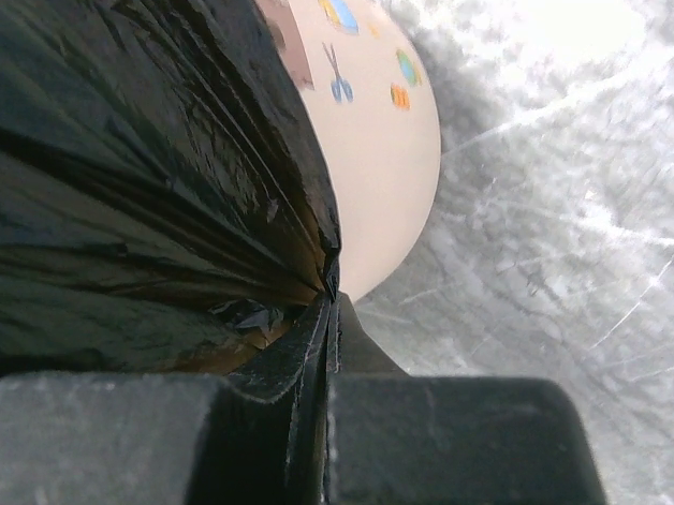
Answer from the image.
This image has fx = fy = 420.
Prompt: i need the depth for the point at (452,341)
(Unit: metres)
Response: Roughly 0.271 metres from the viewpoint.

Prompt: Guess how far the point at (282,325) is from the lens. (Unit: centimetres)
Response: It's roughly 15.6 centimetres from the lens.

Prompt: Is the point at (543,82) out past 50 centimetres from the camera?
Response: No

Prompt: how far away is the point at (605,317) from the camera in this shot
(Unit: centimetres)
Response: Around 21.6 centimetres.

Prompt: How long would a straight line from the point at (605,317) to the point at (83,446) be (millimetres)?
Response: Looks like 245 millimetres.

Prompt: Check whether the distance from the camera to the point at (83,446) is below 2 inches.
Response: Yes

